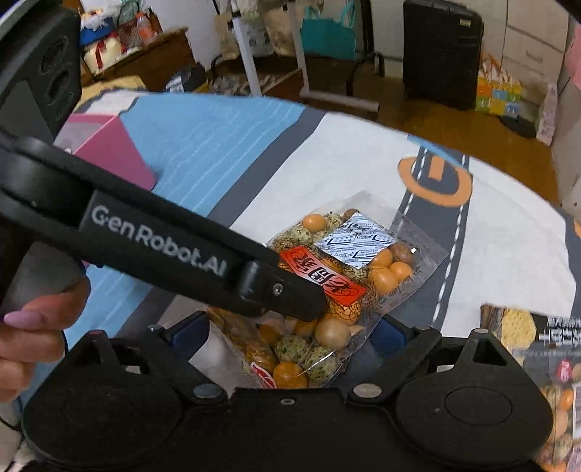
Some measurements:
Prompt: Could you estimate how much farther point (378, 116) is from the camera than point (405, 380)? (Unit: centimetres) Use a full sentence.
Response: Point (378, 116) sits deeper in the scene than point (405, 380), by 94.0 cm.

Prompt: I need to know if point (293, 159) is closer than 10 cm to the camera. True or false?
Response: False.

Prompt: How far back from point (68, 307) is point (121, 111) along the optical axis? (Unit: centimetres) Use a full sentence.
Response: With point (68, 307) set to zero depth, point (121, 111) sits at 44.1 cm.

Prompt: What is the distance between the camera and point (268, 31)? (Unit: centimetres) Tell me briefly.
Response: The depth at point (268, 31) is 106.9 cm.

Prompt: Has point (422, 177) got more than 50 cm of space between it and the camera? True or false?
Response: False.

Prompt: If you stretched a string from point (405, 380) straight to point (293, 159), how long would it be? (Unit: centimetres) Use a full sentence.
Response: The segment joining point (405, 380) and point (293, 159) has a length of 24.8 cm.

